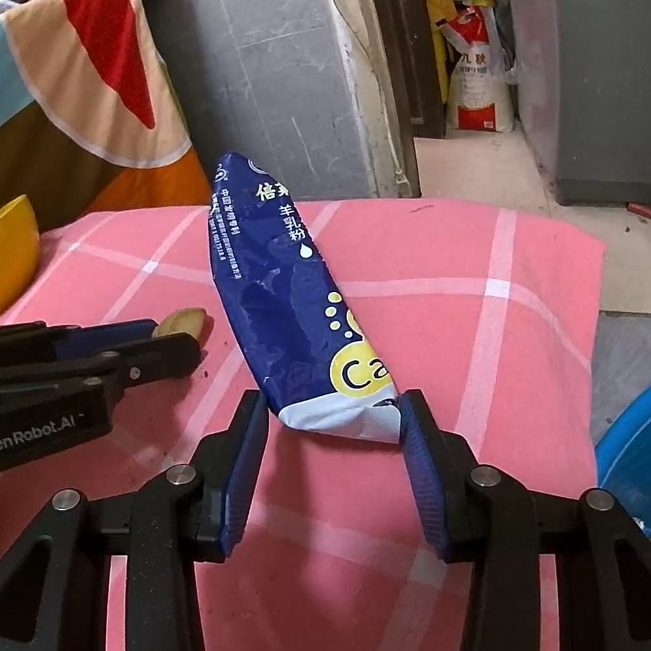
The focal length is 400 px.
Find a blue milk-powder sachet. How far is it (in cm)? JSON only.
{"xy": [322, 377], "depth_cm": 12.8}
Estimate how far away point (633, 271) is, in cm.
71.6
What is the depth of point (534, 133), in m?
1.014
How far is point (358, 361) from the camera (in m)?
0.132
